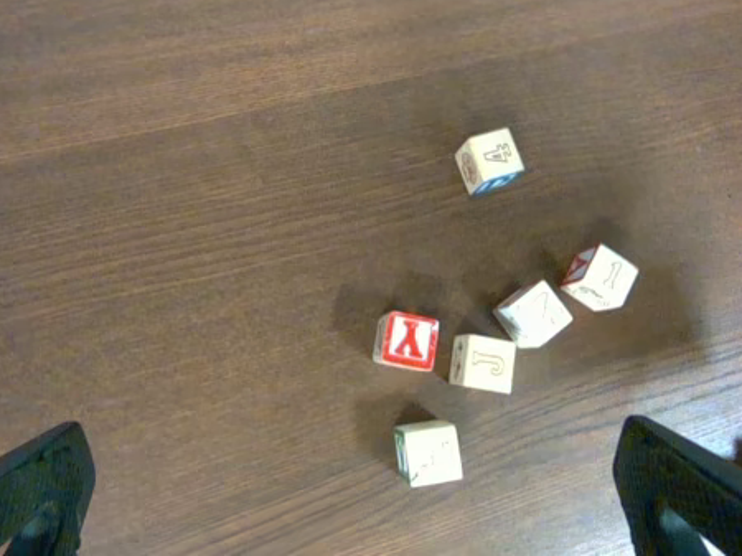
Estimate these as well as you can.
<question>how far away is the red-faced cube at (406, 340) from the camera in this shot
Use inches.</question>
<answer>12.3 inches</answer>
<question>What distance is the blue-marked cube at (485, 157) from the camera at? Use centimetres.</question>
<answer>34.4 centimetres</answer>
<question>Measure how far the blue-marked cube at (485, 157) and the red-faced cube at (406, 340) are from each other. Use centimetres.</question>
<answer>12.9 centimetres</answer>
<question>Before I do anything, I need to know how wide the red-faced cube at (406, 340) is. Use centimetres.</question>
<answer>3.6 centimetres</answer>
